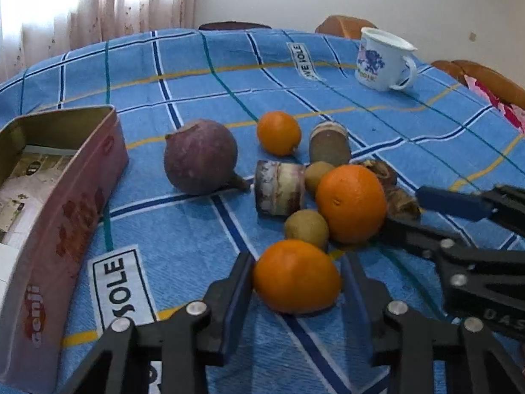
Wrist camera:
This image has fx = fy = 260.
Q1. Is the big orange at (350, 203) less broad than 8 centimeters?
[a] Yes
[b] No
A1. a

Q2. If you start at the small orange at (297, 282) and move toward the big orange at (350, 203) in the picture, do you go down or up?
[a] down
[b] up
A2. b

